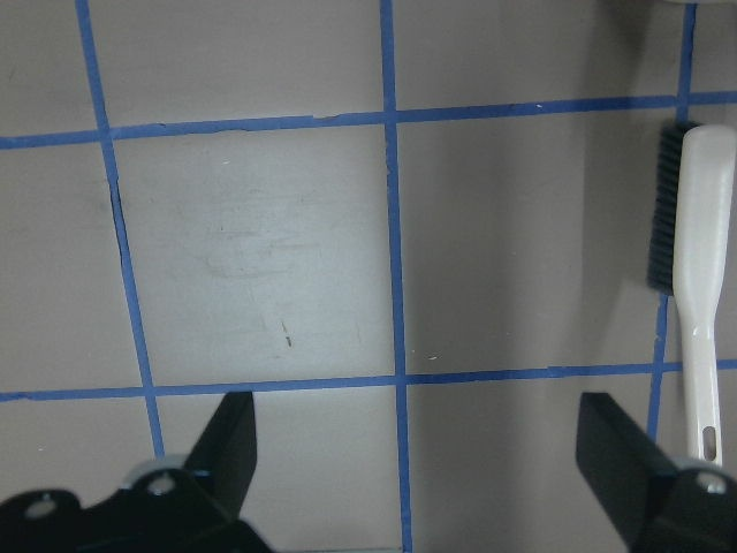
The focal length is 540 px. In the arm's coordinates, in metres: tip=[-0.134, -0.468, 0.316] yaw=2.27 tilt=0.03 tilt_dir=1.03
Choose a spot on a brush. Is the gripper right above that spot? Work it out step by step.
Brush: at (697, 154)
Spot straight below the gripper: (395, 233)
Offset right in the image ≈ 0.220 m
Offset up in the image ≈ 0.063 m
Image right, in the arm's axes = (cos(yaw), sin(yaw)) = (cos(2.27), sin(2.27)) = (-0.644, 0.765)
Image up, in the arm's axes = (-sin(yaw), cos(yaw)) = (-0.765, -0.644)
Move = offset right · image right + offset up · image up = 0.220 · (-0.644, 0.765) + 0.063 · (-0.765, -0.644) = (-0.190, 0.128) m
Goal = tip + move = (-0.134, -0.468) + (-0.190, 0.128) = (-0.324, -0.340) m
Distance to move = √((-0.190)² + 0.128²) = 0.229 m
Lined up (within 0.02 m)? 0.229 ≥ 0.02, so no
